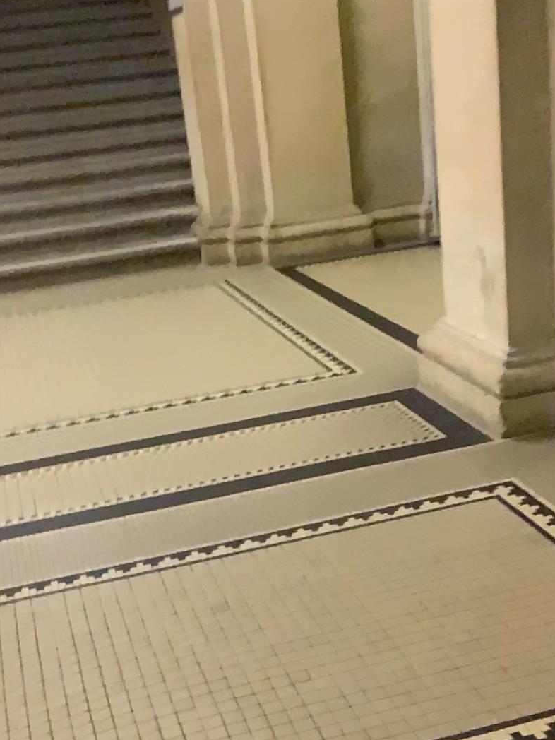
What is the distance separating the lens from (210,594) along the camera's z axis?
9.64 feet

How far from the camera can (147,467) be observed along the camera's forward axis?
386 cm

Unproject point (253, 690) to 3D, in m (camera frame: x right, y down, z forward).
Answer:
(-0.05, 0.71, 2.48)

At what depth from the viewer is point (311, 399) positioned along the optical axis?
4.36m

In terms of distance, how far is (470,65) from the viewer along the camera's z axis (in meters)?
3.75

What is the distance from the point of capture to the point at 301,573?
2996 mm

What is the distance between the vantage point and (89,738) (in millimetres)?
2352

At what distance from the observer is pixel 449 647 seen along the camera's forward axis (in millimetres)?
2551

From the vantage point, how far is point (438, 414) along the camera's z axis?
4.02 metres

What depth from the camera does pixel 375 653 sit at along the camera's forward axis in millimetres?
2570

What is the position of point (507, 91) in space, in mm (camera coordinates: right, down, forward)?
(740, -894, 3667)
